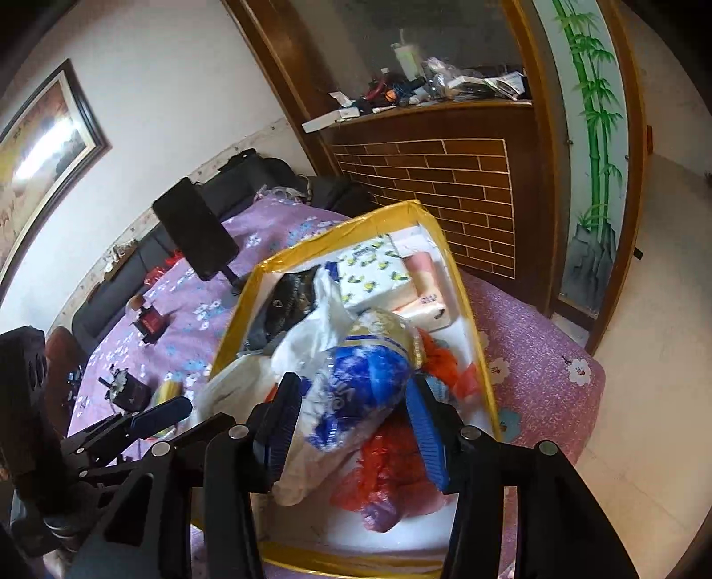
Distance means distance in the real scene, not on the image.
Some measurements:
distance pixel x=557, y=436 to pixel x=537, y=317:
3.9 in
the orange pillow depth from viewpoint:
Not in view
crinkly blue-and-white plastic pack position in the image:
x=356, y=383
